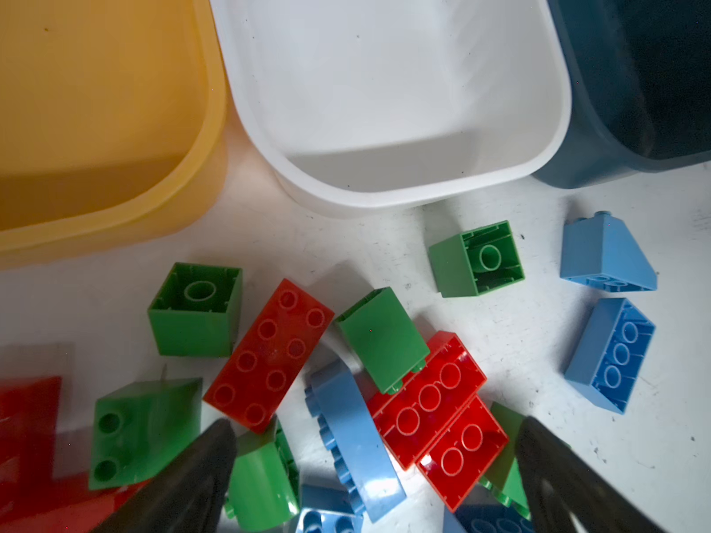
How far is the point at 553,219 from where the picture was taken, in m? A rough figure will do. 0.22 m
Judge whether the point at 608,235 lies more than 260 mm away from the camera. No
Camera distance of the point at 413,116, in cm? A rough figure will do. 20 cm
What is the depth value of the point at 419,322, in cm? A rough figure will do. 19 cm
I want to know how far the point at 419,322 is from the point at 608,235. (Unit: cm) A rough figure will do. 14 cm
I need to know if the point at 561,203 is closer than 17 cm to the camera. No
